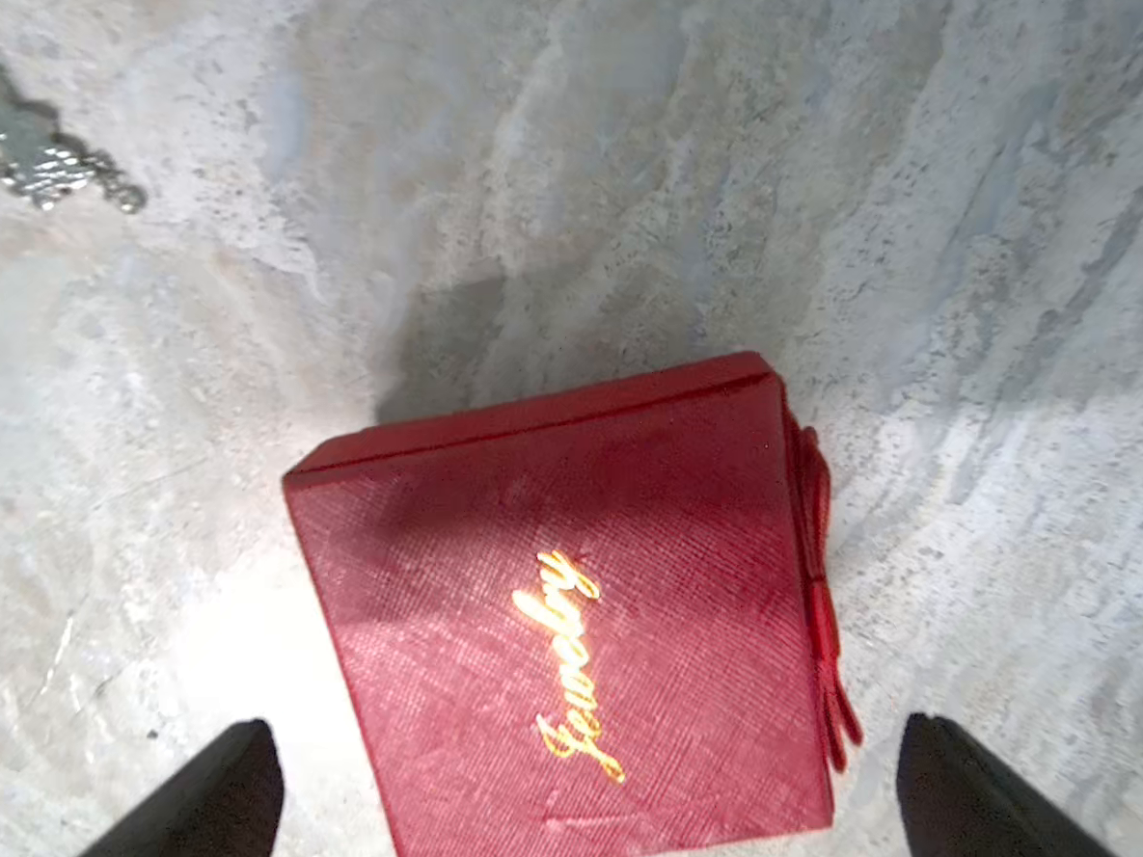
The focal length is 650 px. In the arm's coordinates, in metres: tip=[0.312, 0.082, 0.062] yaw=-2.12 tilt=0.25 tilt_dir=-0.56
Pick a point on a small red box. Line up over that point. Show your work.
Small red box: pixel (562, 553)
Going straight down, the gripper lands at: (579, 656)
Offset right in the image ≈ -0.003 m
Offset up in the image ≈ 0.019 m
Image right, in the arm's axes = (cos(yaw), sin(yaw)) = (cos(-2.12), sin(-2.12)) = (-0.522, -0.853)
Image up, in the arm's axes = (-sin(yaw), cos(yaw)) = (0.853, -0.522)
Move = offset right · image right + offset up · image up = -0.003 · (-0.522, -0.853) + 0.019 · (0.853, -0.522) = (0.018, -0.007) m
New position = tip + move = (0.312, 0.082) + (0.018, -0.007) = (0.330, 0.075) m
Length of the move = √(0.018² + (-0.007)²) = 0.019 m
Lined up to begin with (within 0.02 m)? 0.019 < 0.02, so yes
